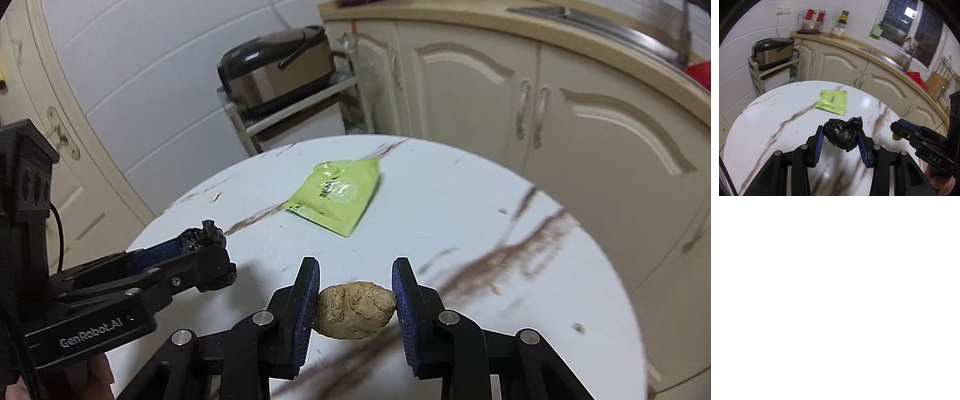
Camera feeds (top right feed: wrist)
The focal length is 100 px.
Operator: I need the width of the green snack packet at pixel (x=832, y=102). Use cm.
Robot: 7.6 centimetres.
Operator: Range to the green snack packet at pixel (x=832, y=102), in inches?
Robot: 10.2 inches.
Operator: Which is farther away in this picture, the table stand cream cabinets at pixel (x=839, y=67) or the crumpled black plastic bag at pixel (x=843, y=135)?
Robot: The table stand cream cabinets.
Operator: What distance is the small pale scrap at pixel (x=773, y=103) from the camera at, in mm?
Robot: 213 millimetres.
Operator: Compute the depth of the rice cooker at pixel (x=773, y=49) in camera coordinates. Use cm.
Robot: 44.7 centimetres.
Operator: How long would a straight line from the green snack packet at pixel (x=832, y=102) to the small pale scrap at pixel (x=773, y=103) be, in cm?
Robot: 16.6 centimetres.
